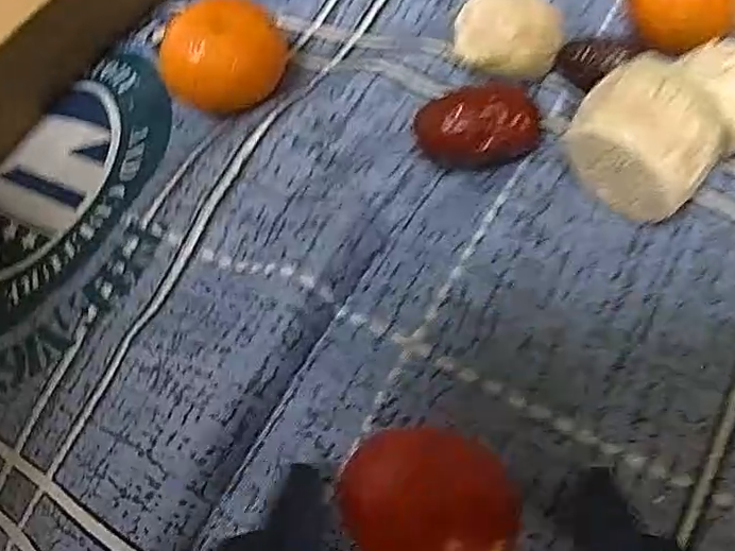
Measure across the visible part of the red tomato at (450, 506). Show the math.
Physical size ≈ 3.2 cm
Opposite edges: (338, 515), (520, 501)
Apparent size = √((520 - 338)² + (515 - 501)²) = 183 px
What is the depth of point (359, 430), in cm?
13.5
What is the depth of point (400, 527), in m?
0.103
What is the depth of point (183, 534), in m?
0.122
